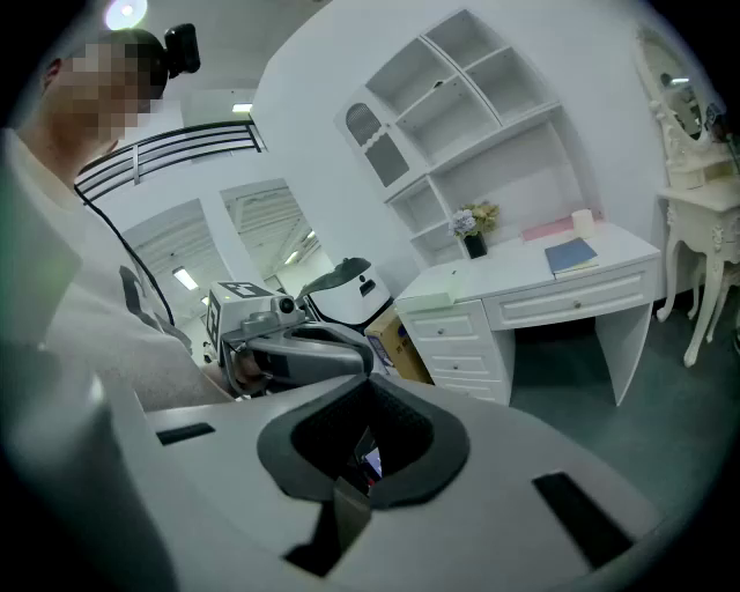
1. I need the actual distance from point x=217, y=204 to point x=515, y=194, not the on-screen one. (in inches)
The distance from point x=217, y=204 to point x=515, y=194 is 91.0 in.
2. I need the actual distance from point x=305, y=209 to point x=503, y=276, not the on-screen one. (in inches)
The distance from point x=305, y=209 to point x=503, y=276 is 75.8 in.
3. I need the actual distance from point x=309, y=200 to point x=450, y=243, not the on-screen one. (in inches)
The distance from point x=309, y=200 to point x=450, y=243 is 57.5 in.
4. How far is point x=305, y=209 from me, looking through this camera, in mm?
The distance between the lens and point x=305, y=209 is 1781 mm.
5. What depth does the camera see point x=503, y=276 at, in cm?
The range from the camera to point x=503, y=276 is 53.3 cm.
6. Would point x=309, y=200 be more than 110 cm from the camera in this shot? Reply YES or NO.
YES
